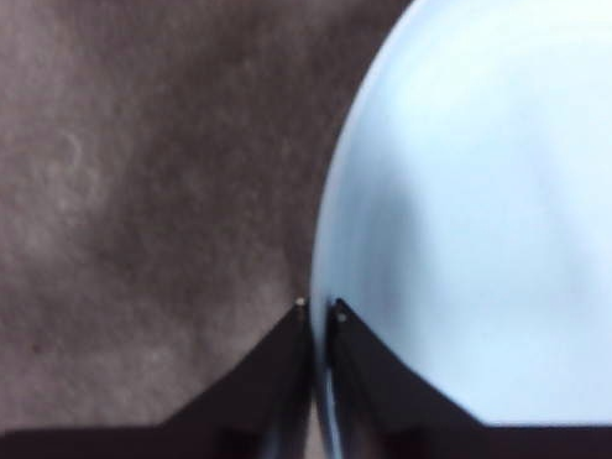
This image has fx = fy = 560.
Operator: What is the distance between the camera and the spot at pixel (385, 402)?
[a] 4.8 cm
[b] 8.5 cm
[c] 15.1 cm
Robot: b
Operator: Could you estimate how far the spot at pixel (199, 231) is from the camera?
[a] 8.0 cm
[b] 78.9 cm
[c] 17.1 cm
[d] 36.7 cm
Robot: c
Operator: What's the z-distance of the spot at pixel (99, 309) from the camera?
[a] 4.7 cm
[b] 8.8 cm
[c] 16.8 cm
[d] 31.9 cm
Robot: c
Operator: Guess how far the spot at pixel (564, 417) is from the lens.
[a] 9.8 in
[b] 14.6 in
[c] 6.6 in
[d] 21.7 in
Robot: c
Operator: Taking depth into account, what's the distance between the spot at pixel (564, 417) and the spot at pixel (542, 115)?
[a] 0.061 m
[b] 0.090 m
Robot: b
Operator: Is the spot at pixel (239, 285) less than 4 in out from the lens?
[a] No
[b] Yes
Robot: a
